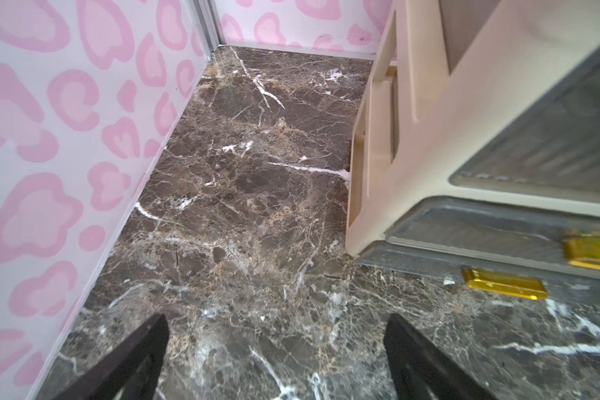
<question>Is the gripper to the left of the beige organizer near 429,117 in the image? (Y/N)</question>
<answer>Y.</answer>
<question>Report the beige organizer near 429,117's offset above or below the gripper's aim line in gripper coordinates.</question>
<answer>Up 74 millimeters.</answer>
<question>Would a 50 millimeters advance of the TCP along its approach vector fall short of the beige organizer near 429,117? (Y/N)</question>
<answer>N.</answer>
